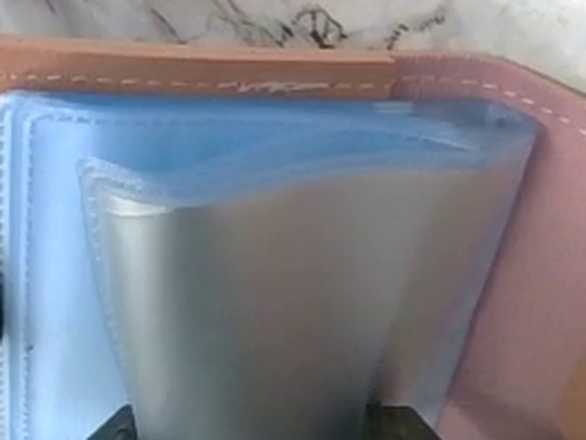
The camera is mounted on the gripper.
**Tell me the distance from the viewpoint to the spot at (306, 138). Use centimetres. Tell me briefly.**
The spot at (306, 138) sits 11.7 cm from the camera.

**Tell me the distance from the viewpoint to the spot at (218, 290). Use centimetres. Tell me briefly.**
The spot at (218, 290) sits 10.9 cm from the camera.

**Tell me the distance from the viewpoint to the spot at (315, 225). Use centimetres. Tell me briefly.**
The spot at (315, 225) sits 11.2 cm from the camera.

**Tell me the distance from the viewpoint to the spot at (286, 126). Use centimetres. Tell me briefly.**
The spot at (286, 126) sits 11.7 cm from the camera.

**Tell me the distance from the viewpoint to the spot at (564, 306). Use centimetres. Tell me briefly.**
The spot at (564, 306) sits 13.5 cm from the camera.

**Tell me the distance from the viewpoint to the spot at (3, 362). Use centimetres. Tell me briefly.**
The spot at (3, 362) sits 13.5 cm from the camera.

